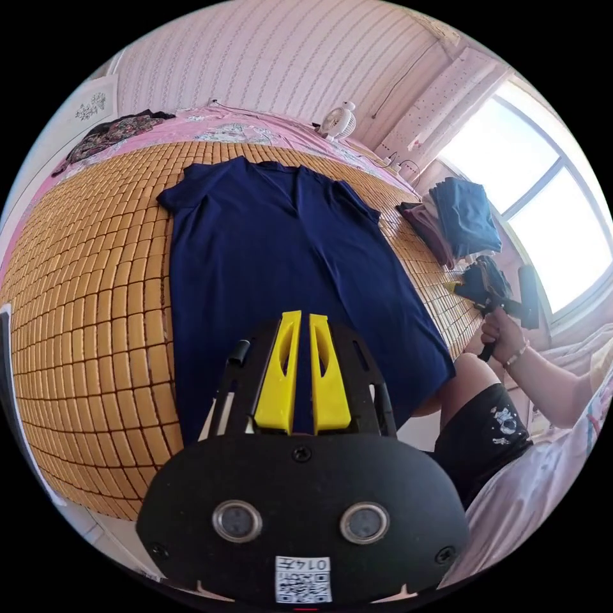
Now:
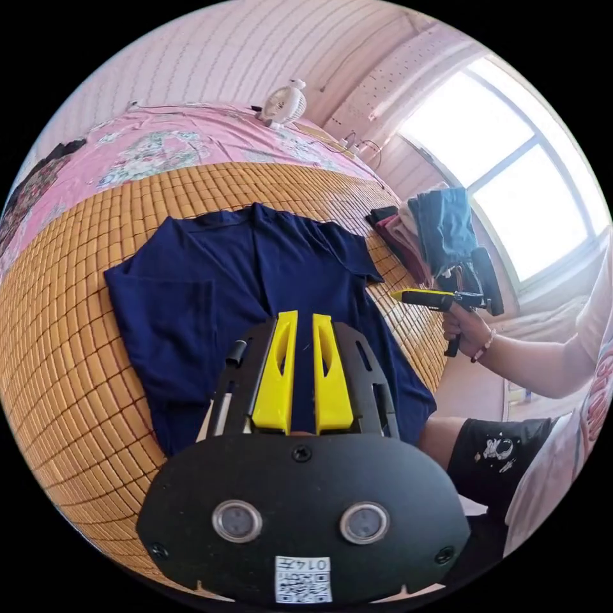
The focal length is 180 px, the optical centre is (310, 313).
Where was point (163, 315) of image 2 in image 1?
[230, 191]
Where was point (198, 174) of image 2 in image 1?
[269, 149]
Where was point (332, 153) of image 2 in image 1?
[376, 167]
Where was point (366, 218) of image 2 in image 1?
[395, 207]
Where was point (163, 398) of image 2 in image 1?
[207, 221]
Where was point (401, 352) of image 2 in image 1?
[416, 292]
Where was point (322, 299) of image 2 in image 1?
[346, 225]
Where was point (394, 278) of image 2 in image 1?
[415, 247]
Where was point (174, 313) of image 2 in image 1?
[238, 192]
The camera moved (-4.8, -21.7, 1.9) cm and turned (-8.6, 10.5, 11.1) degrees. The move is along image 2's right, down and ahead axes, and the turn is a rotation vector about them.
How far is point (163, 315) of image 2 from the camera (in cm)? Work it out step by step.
Same point in image 1: (230, 191)
Lens distortion: too large to triangulate
Depth by eye ≈ 17.4 cm
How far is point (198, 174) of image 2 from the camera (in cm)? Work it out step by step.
Same point in image 1: (269, 149)
Lens distortion: too large to triangulate
Depth by eye ≈ 27.7 cm
